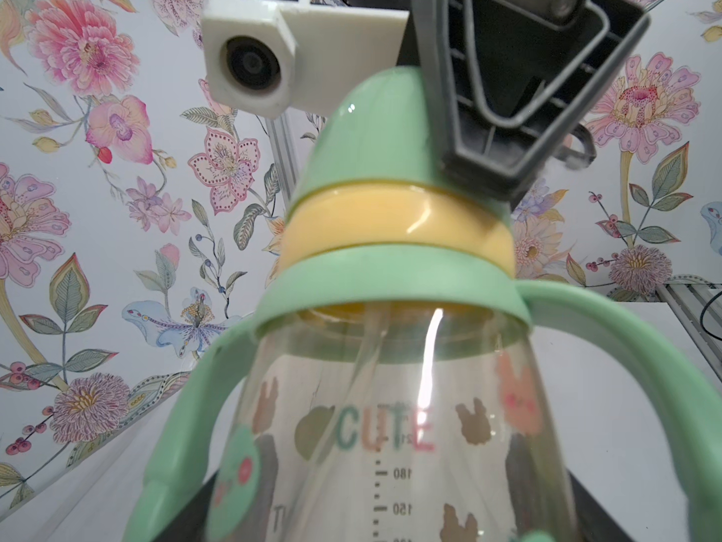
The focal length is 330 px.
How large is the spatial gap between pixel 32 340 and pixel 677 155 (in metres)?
0.930

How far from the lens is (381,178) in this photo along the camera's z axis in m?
0.065

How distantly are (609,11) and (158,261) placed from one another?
2.162 ft

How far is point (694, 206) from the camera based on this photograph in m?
0.466

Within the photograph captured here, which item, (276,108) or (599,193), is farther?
(599,193)

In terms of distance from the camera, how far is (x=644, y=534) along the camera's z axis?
226 mm

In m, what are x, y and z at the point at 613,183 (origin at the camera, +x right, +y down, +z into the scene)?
(0.425, -0.136, 0.511)

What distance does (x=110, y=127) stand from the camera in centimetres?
54.0

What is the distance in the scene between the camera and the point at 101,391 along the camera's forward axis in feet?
1.730

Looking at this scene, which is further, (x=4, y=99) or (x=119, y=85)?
(x=119, y=85)

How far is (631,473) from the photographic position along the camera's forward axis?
266mm

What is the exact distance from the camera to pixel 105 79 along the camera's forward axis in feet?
1.750

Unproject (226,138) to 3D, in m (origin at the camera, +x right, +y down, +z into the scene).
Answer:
(-0.265, -0.250, 0.702)

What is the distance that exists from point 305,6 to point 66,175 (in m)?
0.530

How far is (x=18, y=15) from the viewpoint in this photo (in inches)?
17.98

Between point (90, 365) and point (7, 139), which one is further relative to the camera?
point (90, 365)

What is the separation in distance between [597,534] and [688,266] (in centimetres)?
66.7
